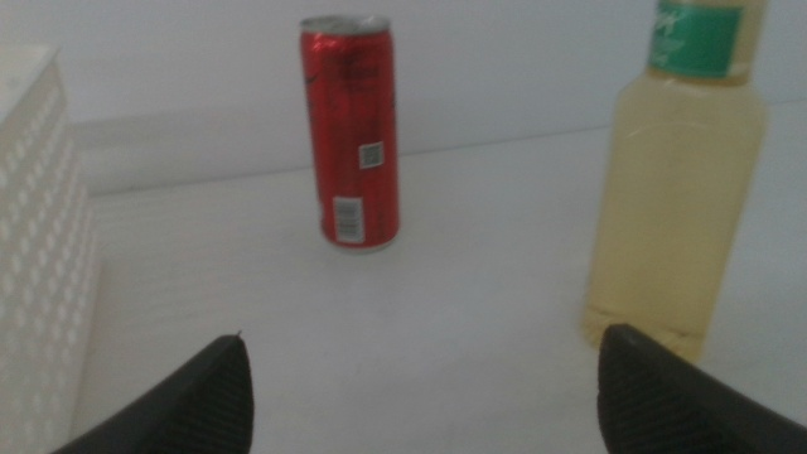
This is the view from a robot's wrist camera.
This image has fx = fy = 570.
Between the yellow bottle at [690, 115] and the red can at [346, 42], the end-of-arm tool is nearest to the yellow bottle.
